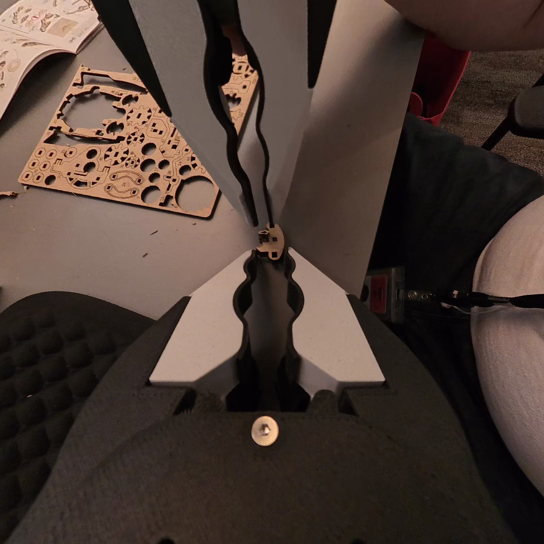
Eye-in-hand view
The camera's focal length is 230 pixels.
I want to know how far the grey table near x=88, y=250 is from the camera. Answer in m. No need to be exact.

About 0.17 metres from the camera.

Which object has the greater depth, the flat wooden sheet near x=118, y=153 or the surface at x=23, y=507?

I think the flat wooden sheet near x=118, y=153.

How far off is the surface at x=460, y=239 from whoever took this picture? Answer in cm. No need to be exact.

About 27 centimetres from the camera.

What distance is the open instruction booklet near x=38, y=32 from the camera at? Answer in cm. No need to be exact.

I'd estimate 25 centimetres.

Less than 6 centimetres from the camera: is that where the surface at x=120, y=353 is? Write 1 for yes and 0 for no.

0

